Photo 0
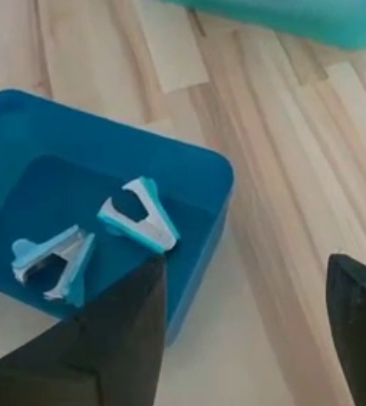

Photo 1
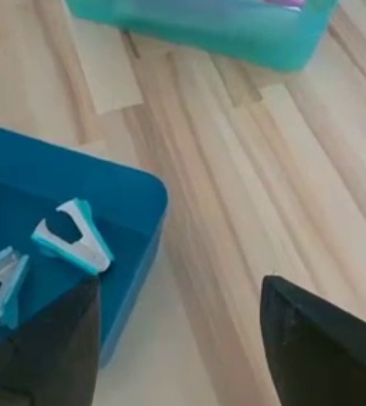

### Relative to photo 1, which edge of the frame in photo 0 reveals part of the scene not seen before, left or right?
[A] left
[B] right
[A] left

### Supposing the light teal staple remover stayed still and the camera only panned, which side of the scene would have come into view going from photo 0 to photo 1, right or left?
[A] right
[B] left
[A] right

